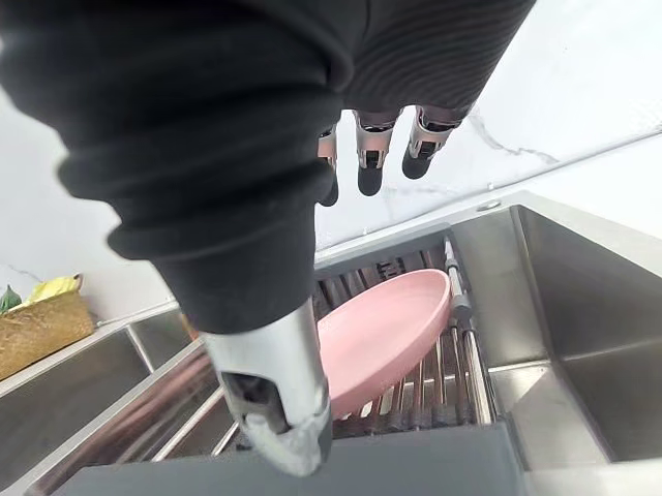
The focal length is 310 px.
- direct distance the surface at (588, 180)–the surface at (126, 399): 21.8 inches
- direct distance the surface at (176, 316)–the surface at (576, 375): 23.6 inches
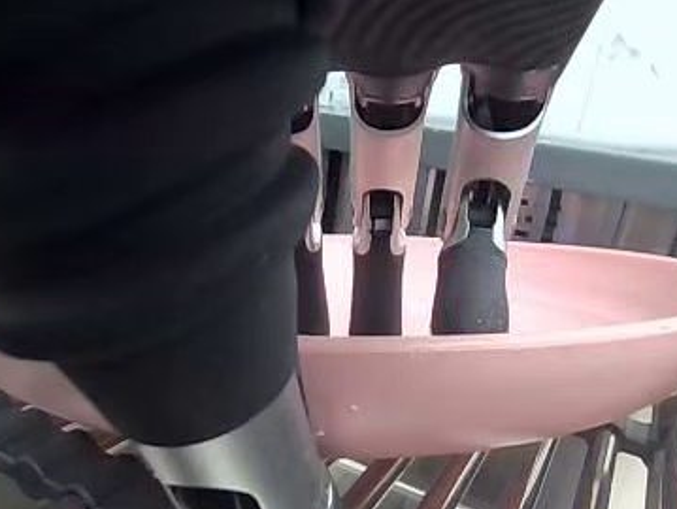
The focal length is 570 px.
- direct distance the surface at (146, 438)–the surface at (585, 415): 2.8 inches
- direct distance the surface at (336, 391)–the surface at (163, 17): 2.1 inches
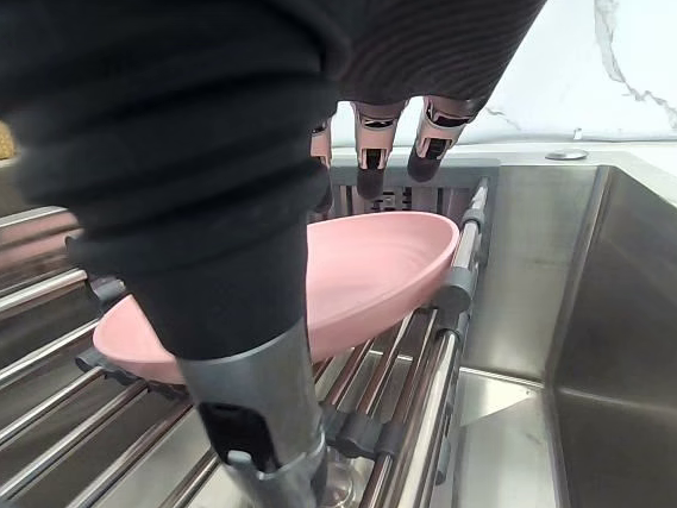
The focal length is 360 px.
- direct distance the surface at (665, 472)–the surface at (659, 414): 1.0 inches
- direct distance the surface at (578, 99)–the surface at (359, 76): 15.3 inches
